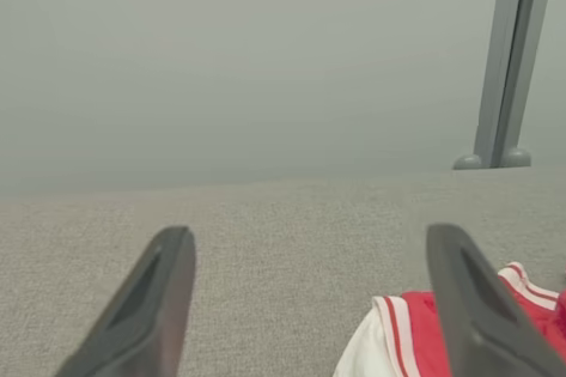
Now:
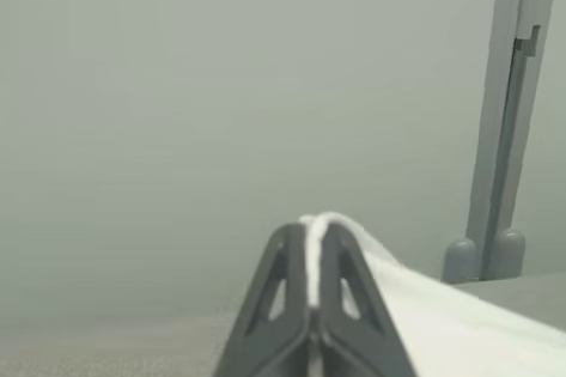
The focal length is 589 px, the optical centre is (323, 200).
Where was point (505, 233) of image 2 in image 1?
[512, 152]
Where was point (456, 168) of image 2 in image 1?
[466, 82]
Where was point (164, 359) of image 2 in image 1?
[194, 201]
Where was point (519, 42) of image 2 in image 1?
out of view
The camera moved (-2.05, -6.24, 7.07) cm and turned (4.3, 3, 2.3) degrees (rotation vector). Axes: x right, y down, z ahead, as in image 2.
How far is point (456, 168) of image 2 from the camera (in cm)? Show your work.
Same point in image 1: (466, 82)
Lens distortion: small
With the camera's turn undone = (466, 82) rotated by (-4.3, -3, -2.3) degrees = (428, 124)
Parallax in y = 124 - 168 = -44 px
Pixels from centre = 124 - 200 = -76 px
Depth = (focal length * move down - pixels from centre * move ahead) / parallax = (589 * (-6.24) - (-76) * 7.07) / (-44) = (-3675.36 - (-537.32)) / (-44) = -3138.04 / (-44) = 71.3 cm
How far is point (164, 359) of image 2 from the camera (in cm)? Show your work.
Same point in image 1: (194, 201)
Lens distortion: small
With the camera's turn undone = (194, 201) rotated by (-4.3, -3, -2.3) degrees = (162, 251)
Parallax in y = 251 - 359 = -108 px
Pixels from centre = 251 - 200 = 51 px
Depth = (focal length * move down - pixels from centre * move ahead) / parallax = (589 * (-6.24) - 51 * 7.07) / (-108) = (-3675.36 - 360.57) / (-108) = -4035.93 / (-108) = 37.4 cm
